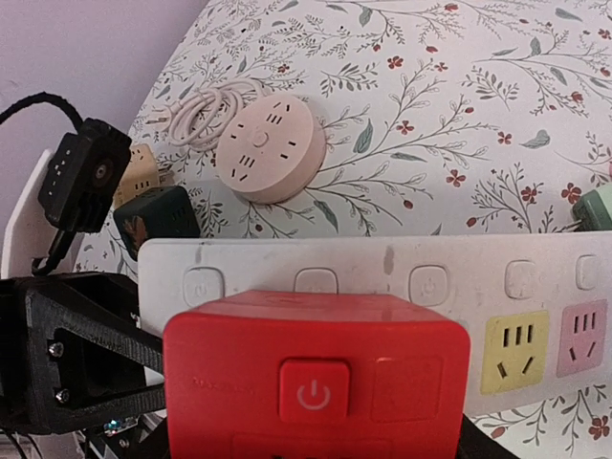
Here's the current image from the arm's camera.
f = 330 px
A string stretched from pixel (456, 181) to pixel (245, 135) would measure 18.6 cm.
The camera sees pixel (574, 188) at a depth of 18.3 cm.
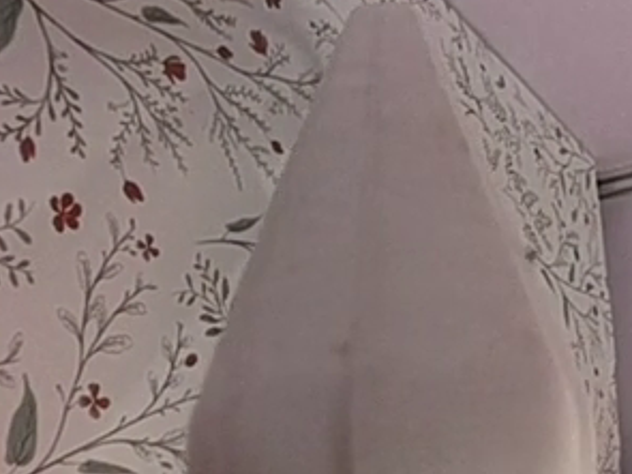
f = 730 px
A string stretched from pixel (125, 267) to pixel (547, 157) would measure 57.3 cm.
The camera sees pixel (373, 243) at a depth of 7.2 cm.
